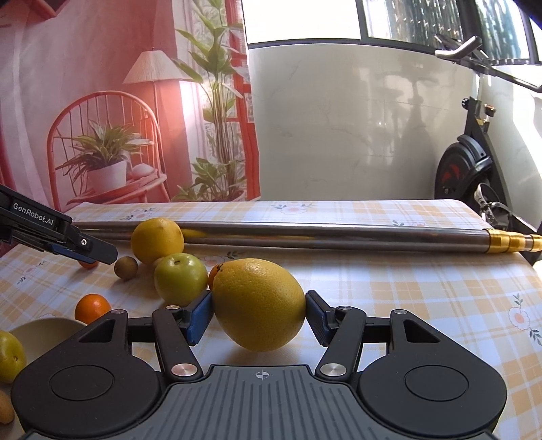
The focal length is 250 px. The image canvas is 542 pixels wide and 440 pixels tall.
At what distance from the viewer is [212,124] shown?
0.953m

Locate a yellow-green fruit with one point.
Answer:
[10,356]

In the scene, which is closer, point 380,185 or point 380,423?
point 380,423

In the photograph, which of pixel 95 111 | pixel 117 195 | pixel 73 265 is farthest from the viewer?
pixel 117 195

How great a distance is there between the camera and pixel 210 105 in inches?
36.00

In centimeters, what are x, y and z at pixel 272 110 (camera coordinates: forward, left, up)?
(119.0, -6.8, 64.9)

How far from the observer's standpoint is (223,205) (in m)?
0.431

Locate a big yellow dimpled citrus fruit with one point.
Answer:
(259, 303)

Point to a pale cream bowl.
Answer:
[44, 330]

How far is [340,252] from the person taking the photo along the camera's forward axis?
0.263 meters

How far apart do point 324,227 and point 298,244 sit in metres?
0.033

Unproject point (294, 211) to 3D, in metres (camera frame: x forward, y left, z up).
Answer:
(0.380, -0.052, 0.039)

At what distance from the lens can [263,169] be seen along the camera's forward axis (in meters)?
1.335

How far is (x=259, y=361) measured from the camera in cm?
15.8

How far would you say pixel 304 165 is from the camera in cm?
129.4

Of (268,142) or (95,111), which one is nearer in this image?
(95,111)

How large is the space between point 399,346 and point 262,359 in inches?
4.64

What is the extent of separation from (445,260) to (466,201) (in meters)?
0.850

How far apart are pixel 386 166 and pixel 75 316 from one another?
141.4cm

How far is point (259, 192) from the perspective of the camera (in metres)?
1.279
